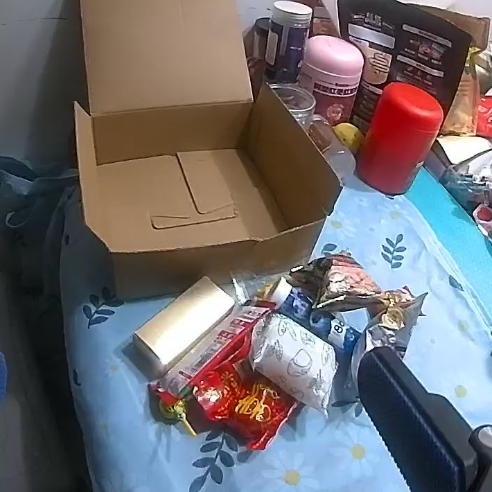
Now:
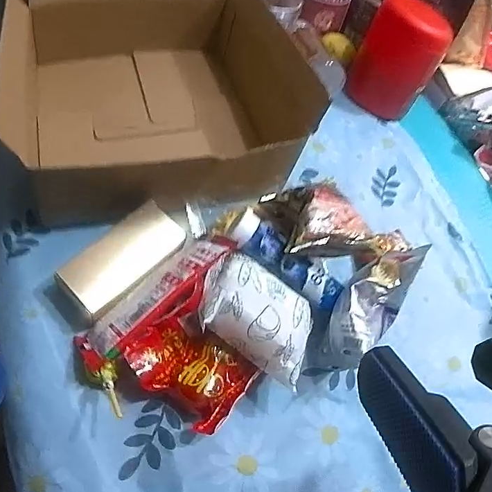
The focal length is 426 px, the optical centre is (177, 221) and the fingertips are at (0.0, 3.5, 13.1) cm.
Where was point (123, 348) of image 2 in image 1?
[192, 388]
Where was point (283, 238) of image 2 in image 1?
[310, 299]
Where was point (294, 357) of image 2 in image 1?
[323, 387]
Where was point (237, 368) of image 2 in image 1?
[280, 400]
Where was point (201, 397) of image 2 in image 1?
[254, 422]
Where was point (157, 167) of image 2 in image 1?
[208, 249]
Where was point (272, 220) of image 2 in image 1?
[301, 286]
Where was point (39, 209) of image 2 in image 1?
[114, 285]
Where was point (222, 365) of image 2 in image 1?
[268, 398]
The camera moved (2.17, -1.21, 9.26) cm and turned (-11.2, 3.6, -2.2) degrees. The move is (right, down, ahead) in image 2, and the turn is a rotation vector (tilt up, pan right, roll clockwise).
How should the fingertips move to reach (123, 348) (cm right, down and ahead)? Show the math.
Match in image 1: (192, 388)
Lens distortion: too large to triangulate
Estimated depth ≈ 27.2 cm
Right of the camera ≈ -3.6 cm
Down from the camera ≈ 8.4 cm
Offset = (right, down, depth) - fingertips = (-3.6, 8.4, 27.2) - (0.0, 3.5, 13.1) = (-3.6, 4.9, 14.1) cm
Between the fingers? no
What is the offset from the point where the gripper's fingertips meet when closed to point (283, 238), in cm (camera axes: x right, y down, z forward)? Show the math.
Match in image 1: (310, 299)
Lens distortion: too large to triangulate
Estimated depth ≈ 32.0 cm
Right of the camera = (x - centre x) · depth / focal length = (283 - 177) · 32.0 / 426 = 8.0 cm
Down from the camera = (y - centre y) · depth / focal length = (238 - 221) · 32.0 / 426 = 1.3 cm
Offset = (right, down, depth) - fingertips = (8.0, 1.3, 32.0) - (0.0, 3.5, 13.1) = (8.0, -2.2, 18.9) cm
Between the fingers? no
